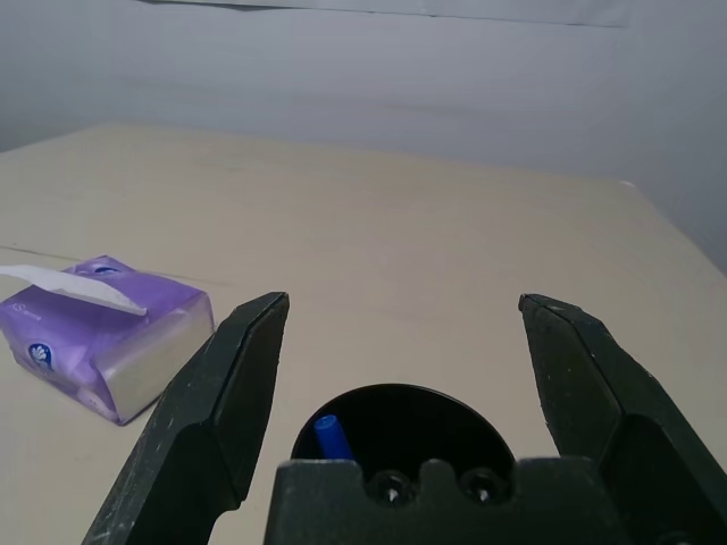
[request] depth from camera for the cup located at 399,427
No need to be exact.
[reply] 193 millimeters.
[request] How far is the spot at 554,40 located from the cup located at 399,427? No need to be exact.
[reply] 1182 millimeters.
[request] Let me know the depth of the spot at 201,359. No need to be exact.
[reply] 91 millimeters.
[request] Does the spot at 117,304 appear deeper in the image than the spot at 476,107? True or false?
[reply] False.
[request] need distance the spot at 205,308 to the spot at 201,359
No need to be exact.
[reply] 273 millimeters.
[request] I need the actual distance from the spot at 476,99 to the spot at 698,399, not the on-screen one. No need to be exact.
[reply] 996 millimeters.
